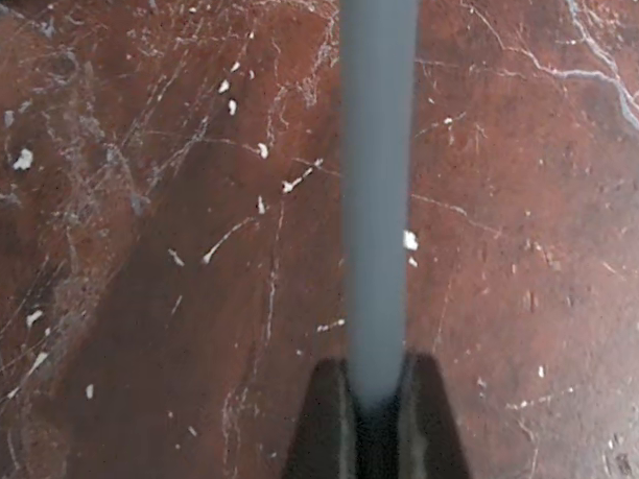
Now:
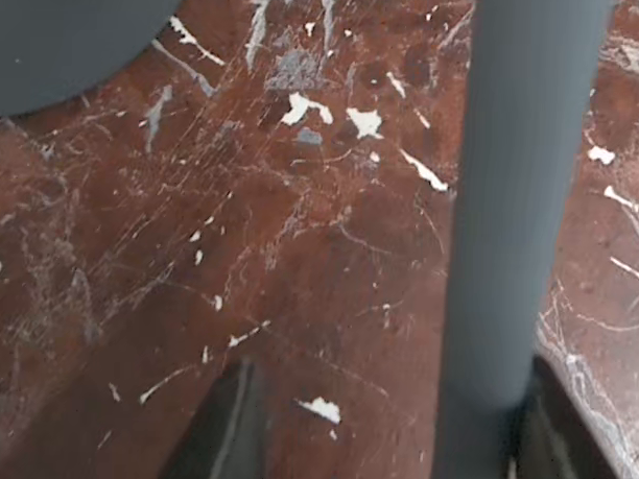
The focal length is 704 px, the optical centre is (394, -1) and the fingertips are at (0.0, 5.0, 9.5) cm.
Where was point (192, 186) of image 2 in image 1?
[209, 33]
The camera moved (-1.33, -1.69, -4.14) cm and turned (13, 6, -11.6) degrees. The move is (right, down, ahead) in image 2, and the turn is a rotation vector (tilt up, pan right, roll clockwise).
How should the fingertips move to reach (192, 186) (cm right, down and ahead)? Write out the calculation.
In image 1: (209, 33)
Lens distortion: small
Corrected for the turn = (209, 33) rotated by (-13, -6, 11.6) degrees = (100, 152)
Disparity in x = 100 − 192 = -92 px
Pixels from centre = 100 − 394 = -294 px
Depth = (focal length × move right − pixels from centre × move ahead) / disparity = (704 × (-1.33) − (-294) × (-4.14)) / (-92) = (-936.32 − 1217.16) / (-92) = -2153.48 / (-92) = 23.4 cm
Right of the camera ≈ -6.7 cm
Down from the camera ≈ 5.8 cm
From the fingertips = (right, down, depth) − fingertips = (-6.7, 5.8, 23.4) − (0.0, 5.0, 9.5) = (-6.7, 0.8, 13.9) cm
Is that point where the fingertips would close? no
